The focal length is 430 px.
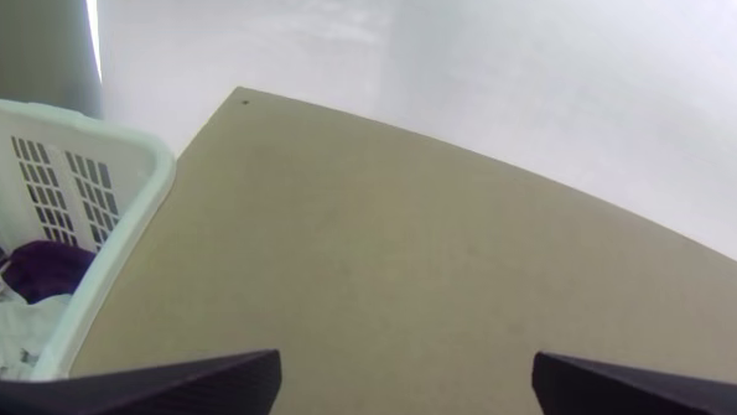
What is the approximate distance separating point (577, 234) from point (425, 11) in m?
0.31

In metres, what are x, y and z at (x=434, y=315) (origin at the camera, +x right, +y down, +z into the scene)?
(0.050, 0.082, 0.315)

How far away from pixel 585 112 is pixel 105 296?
0.56 meters

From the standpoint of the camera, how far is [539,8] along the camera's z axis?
1.394ft

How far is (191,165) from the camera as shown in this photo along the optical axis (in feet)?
1.23

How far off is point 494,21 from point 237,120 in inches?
12.18

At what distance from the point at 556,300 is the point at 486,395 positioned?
0.12 meters

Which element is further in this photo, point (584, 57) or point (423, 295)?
point (584, 57)

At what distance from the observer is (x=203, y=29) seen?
54.8 centimetres

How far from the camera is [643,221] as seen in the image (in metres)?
0.44

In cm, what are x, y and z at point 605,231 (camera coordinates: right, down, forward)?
(25.7, 2.1, 41.6)

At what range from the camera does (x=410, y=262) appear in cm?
34.5

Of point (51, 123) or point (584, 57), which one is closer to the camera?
point (51, 123)

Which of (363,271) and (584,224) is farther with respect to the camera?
(584,224)

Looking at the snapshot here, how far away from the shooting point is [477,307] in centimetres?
32.6

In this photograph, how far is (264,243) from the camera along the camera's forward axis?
333 millimetres

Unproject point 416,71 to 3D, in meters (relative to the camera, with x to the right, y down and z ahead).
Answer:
(0.059, -0.176, 0.529)

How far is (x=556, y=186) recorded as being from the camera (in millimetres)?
446

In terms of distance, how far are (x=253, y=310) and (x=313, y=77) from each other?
374 millimetres

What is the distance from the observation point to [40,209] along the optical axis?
0.48 metres

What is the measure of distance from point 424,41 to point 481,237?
264 millimetres

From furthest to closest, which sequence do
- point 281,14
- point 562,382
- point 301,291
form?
point 281,14 > point 301,291 > point 562,382

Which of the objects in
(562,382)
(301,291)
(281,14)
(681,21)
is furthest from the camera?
(281,14)
